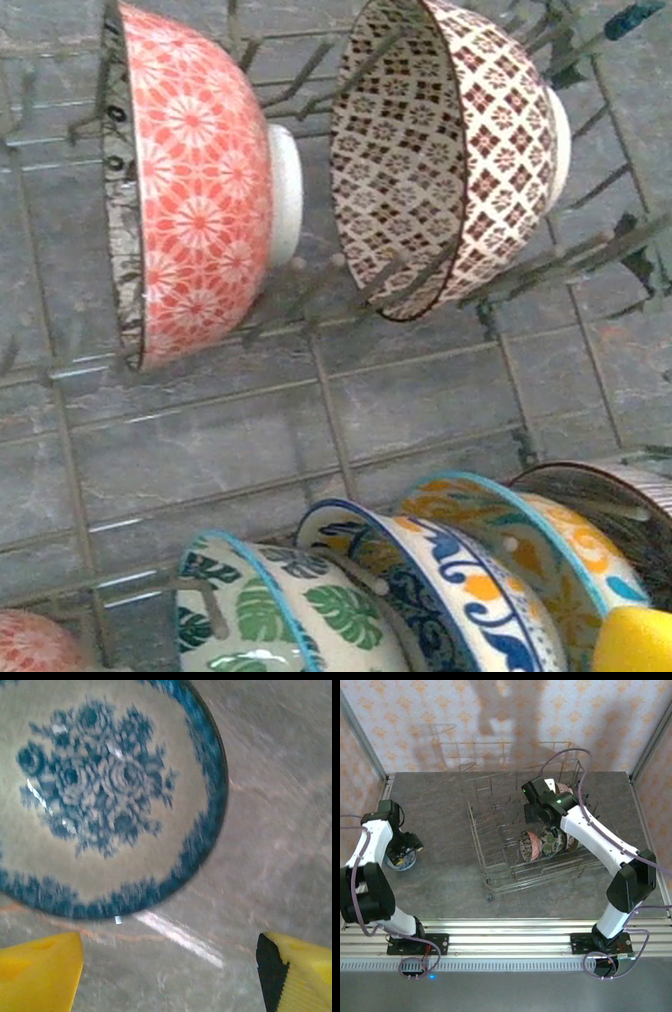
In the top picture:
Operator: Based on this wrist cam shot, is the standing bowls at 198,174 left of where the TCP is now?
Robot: yes
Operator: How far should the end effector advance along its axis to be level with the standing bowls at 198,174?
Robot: 114 mm more.
